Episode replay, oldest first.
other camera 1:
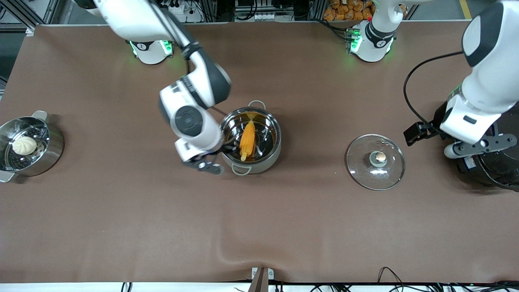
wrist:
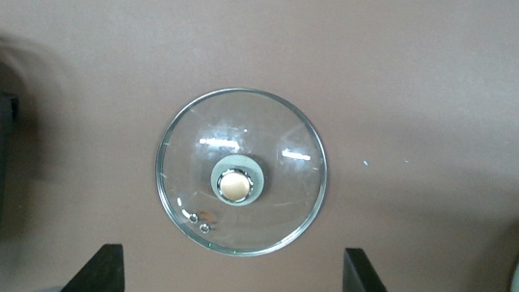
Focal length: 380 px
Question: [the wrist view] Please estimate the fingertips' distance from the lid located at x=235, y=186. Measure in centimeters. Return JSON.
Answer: {"value_cm": 30.9}

